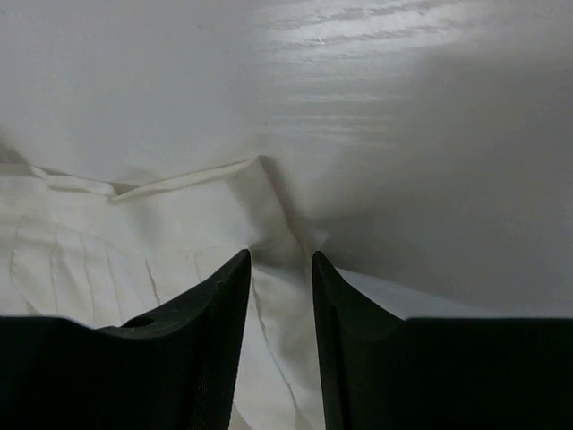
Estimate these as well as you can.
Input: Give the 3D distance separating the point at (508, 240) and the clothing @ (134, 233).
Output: 18.8 cm.
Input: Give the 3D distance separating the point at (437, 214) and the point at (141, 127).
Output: 14.1 cm.
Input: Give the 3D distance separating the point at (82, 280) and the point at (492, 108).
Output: 27.8 cm.
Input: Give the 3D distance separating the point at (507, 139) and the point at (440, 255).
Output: 4.4 cm.
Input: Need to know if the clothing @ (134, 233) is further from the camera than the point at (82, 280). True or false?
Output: False.
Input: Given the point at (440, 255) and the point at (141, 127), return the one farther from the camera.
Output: The point at (141, 127).
